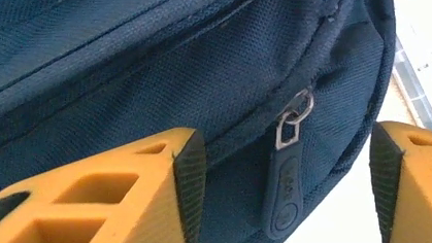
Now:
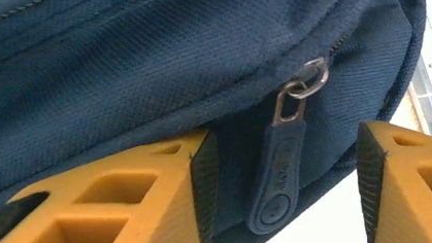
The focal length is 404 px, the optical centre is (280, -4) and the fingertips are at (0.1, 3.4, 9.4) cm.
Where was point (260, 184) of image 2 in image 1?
[271, 198]
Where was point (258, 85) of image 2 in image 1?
[259, 120]
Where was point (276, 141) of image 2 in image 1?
[281, 162]
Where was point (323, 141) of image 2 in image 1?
[319, 151]
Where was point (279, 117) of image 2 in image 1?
[280, 142]
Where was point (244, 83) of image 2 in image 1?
[248, 121]
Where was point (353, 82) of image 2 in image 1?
[336, 98]
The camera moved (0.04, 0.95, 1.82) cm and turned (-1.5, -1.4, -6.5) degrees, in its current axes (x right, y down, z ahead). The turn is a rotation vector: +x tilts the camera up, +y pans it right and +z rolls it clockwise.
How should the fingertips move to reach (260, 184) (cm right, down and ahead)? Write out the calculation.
Match in image 1: (271, 198)
Lens distortion: small
Without the rotation = (271, 198) rotated by (1.5, 1.4, 6.5) degrees = (259, 183)
Disparity in x = 259 - 260 = -1 px, too small to triangulate
Depth ≈ 9.2 cm
Right of the camera = (x - centre x) * depth / focal length = (260 - 280) * 9.2 / 404 = -0.5 cm
Down from the camera = (y - centre y) * depth / focal length = (184 - (-4)) * 9.2 / 404 = 4.3 cm
From the fingertips = (right, down, depth) - fingertips = (-0.5, 4.3, 9.2) - (0.1, 3.4, 9.4) = (-0.6, 0.9, -0.2) cm
Between the fingers? yes
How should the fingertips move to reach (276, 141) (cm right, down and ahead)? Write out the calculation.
Match in image 1: (281, 162)
Lens distortion: too large to triangulate
Depth ≈ 8.9 cm
Right of the camera = (x - centre x) * depth / focal length = (276 - 280) * 8.9 / 404 = -0.1 cm
Down from the camera = (y - centre y) * depth / focal length = (141 - (-4)) * 8.9 / 404 = 3.2 cm
From the fingertips = (right, down, depth) - fingertips = (-0.1, 3.2, 8.9) - (0.1, 3.4, 9.4) = (-0.2, -0.2, -0.5) cm
Between the fingers? yes
